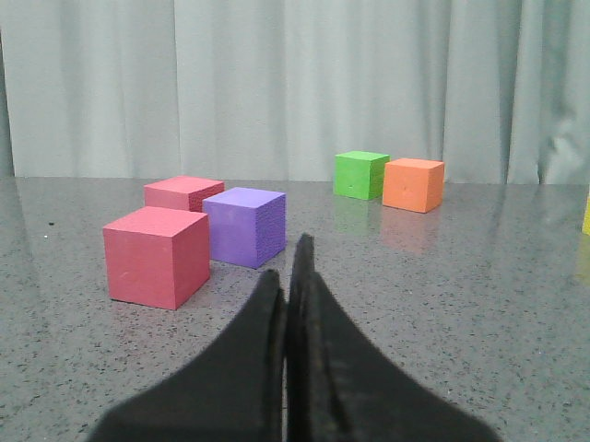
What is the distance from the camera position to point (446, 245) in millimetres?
485

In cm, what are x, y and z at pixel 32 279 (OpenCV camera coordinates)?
(-23.0, 6.9, 40.0)

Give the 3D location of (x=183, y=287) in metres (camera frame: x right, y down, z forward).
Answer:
(-0.088, 0.069, 0.357)

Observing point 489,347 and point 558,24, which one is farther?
point 558,24

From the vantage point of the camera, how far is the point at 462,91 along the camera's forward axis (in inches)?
28.07

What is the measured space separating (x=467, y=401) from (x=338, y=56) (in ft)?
1.879

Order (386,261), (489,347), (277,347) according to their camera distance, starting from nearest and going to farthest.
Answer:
(277,347) < (489,347) < (386,261)

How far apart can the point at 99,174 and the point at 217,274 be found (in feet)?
1.555

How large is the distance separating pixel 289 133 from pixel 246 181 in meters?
0.109

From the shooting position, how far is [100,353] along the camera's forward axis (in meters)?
0.295

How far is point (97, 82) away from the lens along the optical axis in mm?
742

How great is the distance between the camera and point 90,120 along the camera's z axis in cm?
75.8

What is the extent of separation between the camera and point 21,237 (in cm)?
50.2

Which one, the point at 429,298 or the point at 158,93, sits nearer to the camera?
the point at 429,298

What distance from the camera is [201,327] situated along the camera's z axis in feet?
1.068

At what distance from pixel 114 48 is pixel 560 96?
2.362 feet

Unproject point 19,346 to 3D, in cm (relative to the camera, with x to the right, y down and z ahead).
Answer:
(-18.2, 9.7, 30.1)

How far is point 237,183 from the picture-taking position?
2.474 feet

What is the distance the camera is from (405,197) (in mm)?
606

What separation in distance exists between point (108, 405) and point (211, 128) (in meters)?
0.554

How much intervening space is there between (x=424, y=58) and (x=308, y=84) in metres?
0.188

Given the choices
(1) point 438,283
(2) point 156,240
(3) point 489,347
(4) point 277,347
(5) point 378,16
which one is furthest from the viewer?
(5) point 378,16

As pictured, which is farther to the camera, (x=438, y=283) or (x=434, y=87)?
(x=434, y=87)
